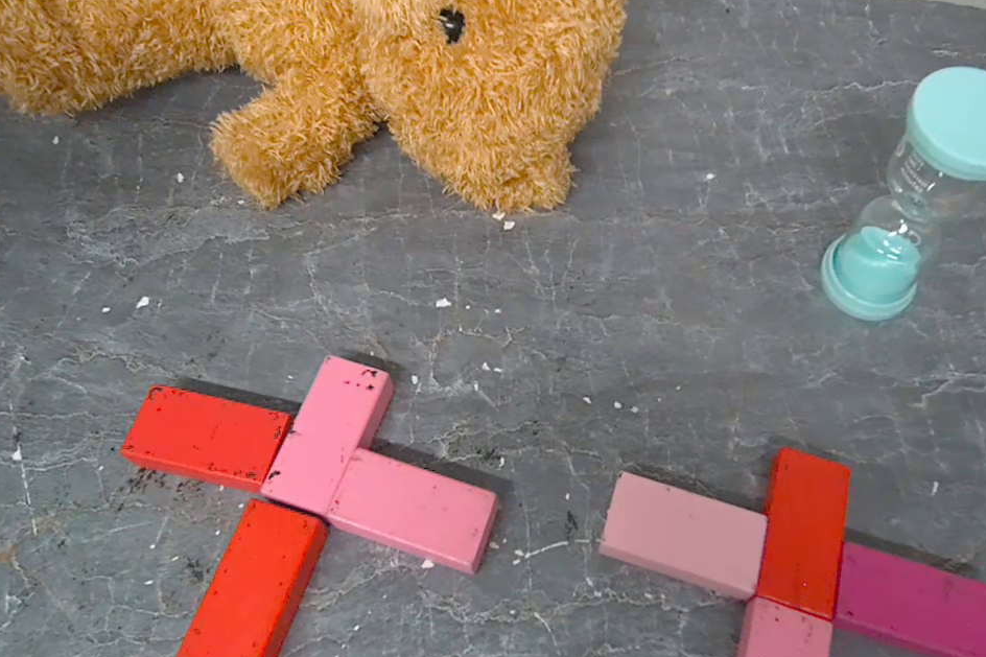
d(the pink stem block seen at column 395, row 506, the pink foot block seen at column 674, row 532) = 10.8 cm
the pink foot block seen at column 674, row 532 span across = 3.0 cm
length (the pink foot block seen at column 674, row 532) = 6.0 cm
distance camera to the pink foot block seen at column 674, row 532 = 26.9 cm
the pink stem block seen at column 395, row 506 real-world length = 6.1 cm
